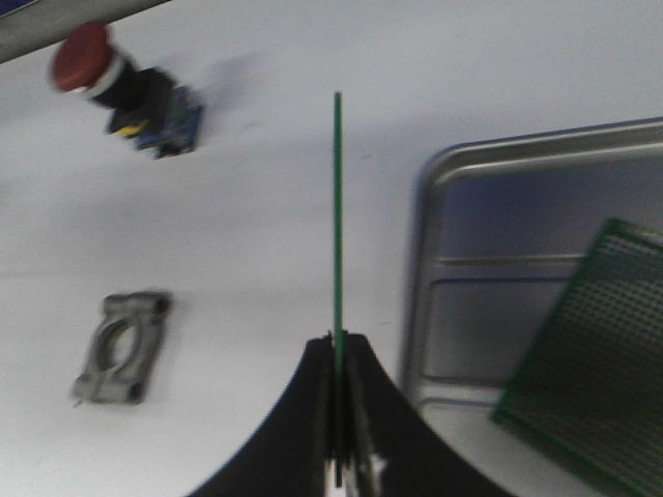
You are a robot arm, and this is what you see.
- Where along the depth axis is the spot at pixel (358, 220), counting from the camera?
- Close to 0.234 metres.
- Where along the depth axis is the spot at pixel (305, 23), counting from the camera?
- Close to 0.298 metres.
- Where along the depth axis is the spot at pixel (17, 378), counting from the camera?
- Close to 0.301 metres.
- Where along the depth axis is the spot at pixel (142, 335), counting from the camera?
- Close to 0.255 metres.
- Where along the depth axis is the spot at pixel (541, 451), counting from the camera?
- Close to 0.168 metres.
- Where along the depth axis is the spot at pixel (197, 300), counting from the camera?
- Close to 0.260 metres.
